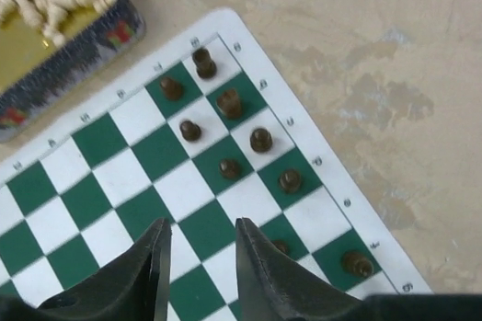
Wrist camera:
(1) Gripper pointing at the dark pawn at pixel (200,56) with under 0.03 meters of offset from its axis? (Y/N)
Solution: N
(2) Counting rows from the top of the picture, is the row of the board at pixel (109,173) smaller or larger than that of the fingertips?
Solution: The row number is smaller for the board at pixel (109,173).
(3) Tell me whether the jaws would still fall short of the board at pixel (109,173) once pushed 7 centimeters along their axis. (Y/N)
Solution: Y
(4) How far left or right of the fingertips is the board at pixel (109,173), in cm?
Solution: My estimate is 7.9 centimeters left.
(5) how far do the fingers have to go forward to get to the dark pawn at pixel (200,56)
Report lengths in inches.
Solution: About 7.0 inches, forward only.
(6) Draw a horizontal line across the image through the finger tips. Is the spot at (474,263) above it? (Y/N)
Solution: N.
